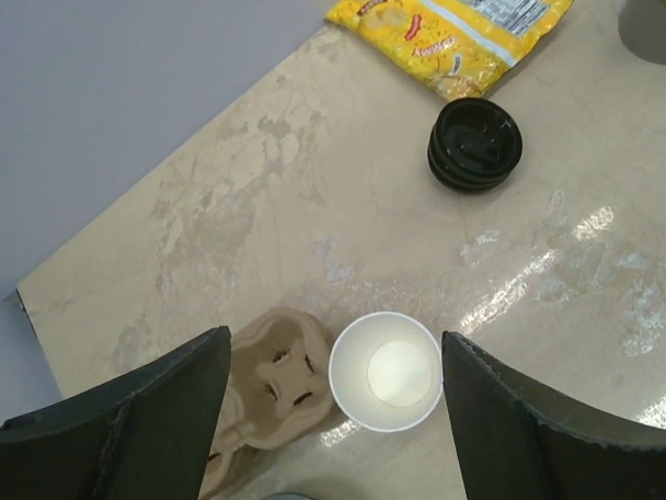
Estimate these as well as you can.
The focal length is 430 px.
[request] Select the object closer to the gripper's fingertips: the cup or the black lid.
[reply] cup
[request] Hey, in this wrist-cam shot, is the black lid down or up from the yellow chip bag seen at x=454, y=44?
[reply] down
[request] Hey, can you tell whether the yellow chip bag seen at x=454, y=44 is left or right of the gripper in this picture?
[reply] right
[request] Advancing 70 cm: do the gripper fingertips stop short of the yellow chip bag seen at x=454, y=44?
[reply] no
